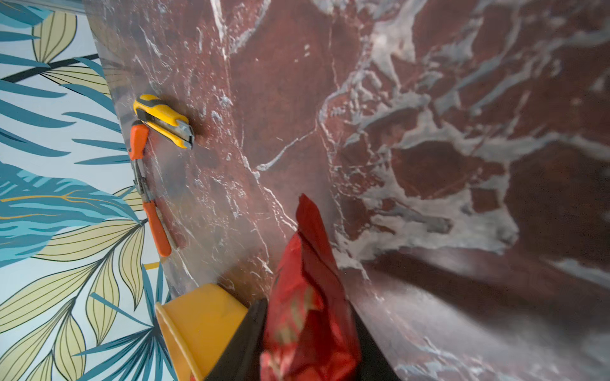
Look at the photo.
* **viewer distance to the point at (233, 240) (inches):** 8.3
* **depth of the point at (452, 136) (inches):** 2.8
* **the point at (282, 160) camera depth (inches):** 5.2
